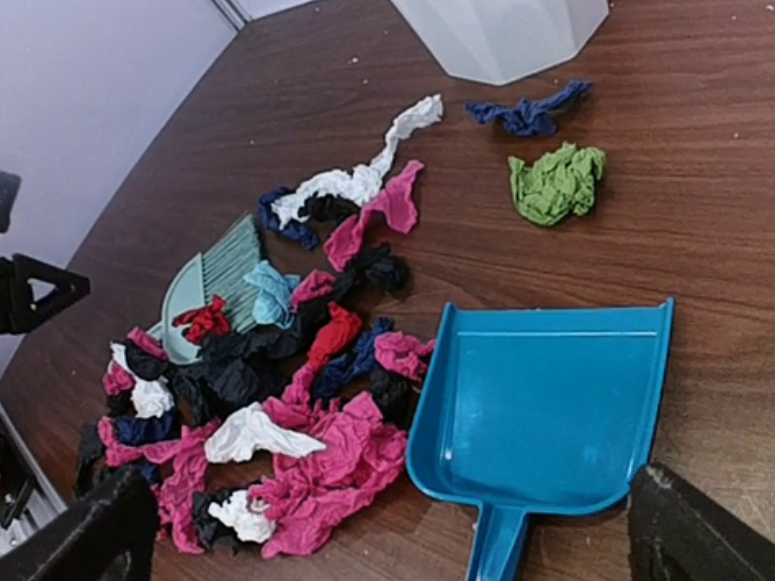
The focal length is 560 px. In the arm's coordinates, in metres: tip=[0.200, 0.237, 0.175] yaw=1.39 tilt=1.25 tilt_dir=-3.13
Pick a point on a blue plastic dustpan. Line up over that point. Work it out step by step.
Blue plastic dustpan: pixel (537, 411)
Spot straight below the gripper: (588, 573)
Error right in the image ≈ -0.012 m
Error up in the image ≈ 0.084 m
Image right, in the arm's axes = (cos(yaw), sin(yaw)) = (cos(1.39), sin(1.39)) = (0.180, 0.984)
Image up, in the arm's axes = (-sin(yaw), cos(yaw)) = (-0.984, 0.180)
Move = error right × image right + error up × image up = -0.012 × (0.180, 0.984) + 0.084 × (-0.984, 0.180) = (-0.085, 0.003) m
Goal = tip + move = (0.200, 0.237) + (-0.085, 0.003) = (0.115, 0.240) m
Distance to move = √((-0.085)² + 0.003²) = 0.085 m
Lined up already (within 0.02 m)? 0.085 ≥ 0.02, so no
